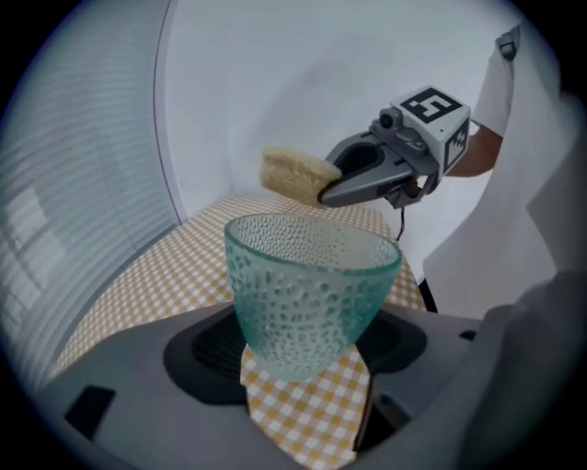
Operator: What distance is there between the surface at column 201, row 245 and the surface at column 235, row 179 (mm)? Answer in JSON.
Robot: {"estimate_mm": 398}
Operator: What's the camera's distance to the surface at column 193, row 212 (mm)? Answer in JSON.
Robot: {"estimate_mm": 392}
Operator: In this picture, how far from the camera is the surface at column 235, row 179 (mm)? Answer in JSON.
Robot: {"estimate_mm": 562}
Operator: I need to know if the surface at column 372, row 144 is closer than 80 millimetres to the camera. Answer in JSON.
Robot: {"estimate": false}
